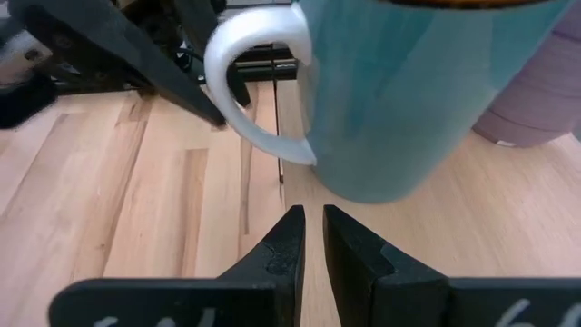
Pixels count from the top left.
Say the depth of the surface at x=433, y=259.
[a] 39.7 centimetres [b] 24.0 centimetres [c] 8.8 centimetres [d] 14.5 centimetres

d

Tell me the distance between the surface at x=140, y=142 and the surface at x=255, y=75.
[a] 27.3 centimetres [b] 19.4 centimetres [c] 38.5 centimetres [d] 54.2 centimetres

b

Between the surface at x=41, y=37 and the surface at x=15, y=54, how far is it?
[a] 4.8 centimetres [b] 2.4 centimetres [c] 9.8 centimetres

b

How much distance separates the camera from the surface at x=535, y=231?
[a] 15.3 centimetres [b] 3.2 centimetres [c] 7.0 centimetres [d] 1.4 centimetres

a

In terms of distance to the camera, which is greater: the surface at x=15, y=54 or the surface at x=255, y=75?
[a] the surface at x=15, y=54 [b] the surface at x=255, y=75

b

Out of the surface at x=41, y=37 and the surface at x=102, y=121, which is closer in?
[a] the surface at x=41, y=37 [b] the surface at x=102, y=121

a

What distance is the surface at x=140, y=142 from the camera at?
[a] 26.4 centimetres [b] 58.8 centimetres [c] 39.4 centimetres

c

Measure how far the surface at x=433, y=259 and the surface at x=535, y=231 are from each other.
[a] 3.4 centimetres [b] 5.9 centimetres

b

